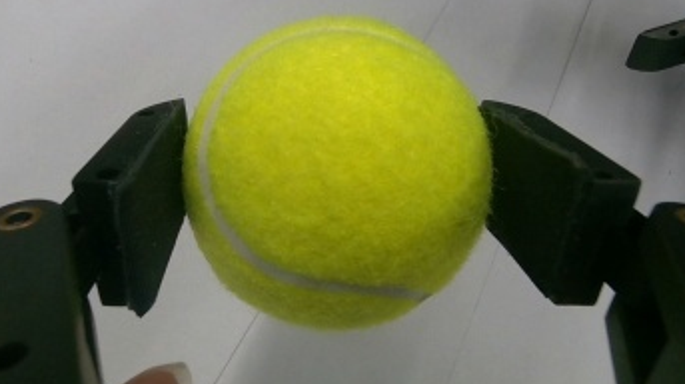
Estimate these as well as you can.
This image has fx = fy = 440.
the tennis ball broader than 3.1 cm
True or false? True.
From where this photo was taken, how far away is the tennis ball, in centimetres? Around 8.3 cm.
